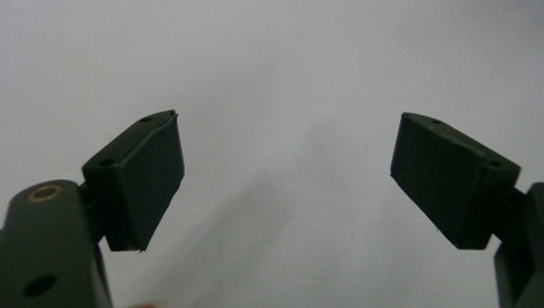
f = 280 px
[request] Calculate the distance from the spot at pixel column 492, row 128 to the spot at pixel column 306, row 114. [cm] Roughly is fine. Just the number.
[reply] 11
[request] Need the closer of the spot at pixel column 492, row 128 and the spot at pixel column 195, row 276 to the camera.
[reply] spot at pixel column 195, row 276
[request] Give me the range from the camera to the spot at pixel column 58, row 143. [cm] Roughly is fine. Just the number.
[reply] 15
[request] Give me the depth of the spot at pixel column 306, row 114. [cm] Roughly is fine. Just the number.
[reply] 16
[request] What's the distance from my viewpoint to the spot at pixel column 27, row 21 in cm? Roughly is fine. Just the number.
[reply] 19
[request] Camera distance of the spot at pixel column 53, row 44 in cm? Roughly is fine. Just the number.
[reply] 18
